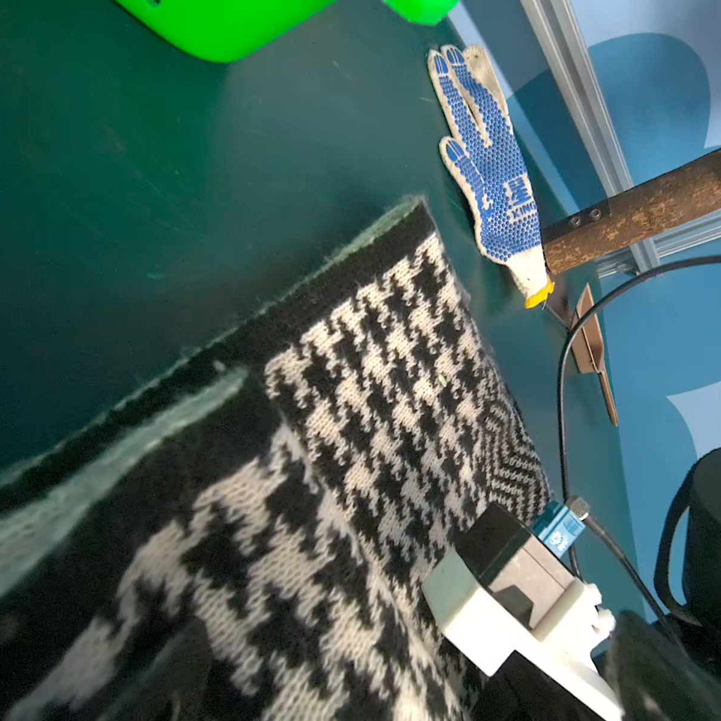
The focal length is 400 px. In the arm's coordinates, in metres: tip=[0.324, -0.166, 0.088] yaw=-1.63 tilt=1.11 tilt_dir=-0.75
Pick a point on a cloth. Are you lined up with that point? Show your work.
Cloth: at (370, 386)
Where the gripper would land if it went straight down: (240, 582)
Offset right in the picture ~ 0.042 m
Offset up in the picture ~ 0.072 m
Picture right, in the arm's axes = (cos(yaw), sin(yaw)) = (cos(-1.63), sin(-1.63)) = (-0.059, -0.998)
Picture up, in the arm's axes = (-sin(yaw), cos(yaw)) = (0.998, -0.059)
Move = offset right * picture right + offset up * picture up = 0.042 * (-0.059, -0.998) + 0.072 * (0.998, -0.059) = (0.069, -0.046) m
New position = tip + move = (0.324, -0.166) + (0.069, -0.046) = (0.393, -0.212) m
Distance to move = sqrt(0.069**2 + (-0.046)**2) = 0.083 m
Lined up (within 0.02 m)? 0.083 >= 0.02, so no
